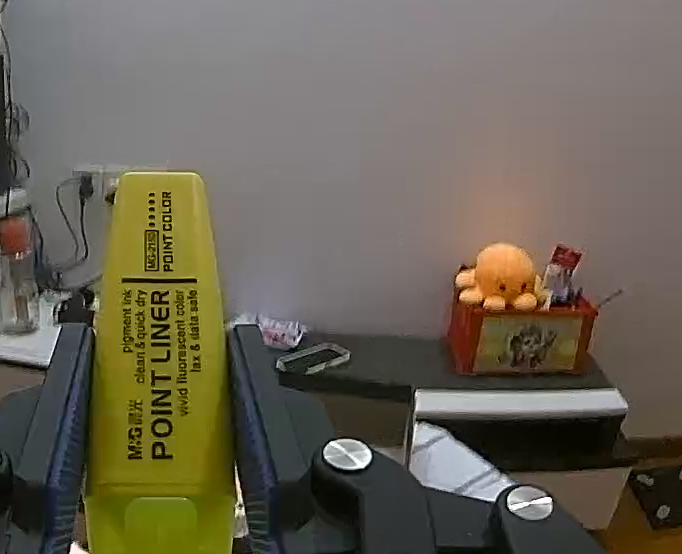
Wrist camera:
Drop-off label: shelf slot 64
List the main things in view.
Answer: A yellow highlighter in a gripper, an orange plush toy, a red box, a dark shelf, a wall outlet with cables, and a clear container are in view.
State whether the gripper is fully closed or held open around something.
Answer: Held open around something
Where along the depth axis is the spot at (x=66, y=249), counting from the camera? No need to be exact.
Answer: About 1.5 m from the camera.
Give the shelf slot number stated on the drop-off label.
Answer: Slot 64
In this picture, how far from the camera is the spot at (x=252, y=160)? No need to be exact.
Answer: Depth: 1.4 m.
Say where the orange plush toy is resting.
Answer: On the red box
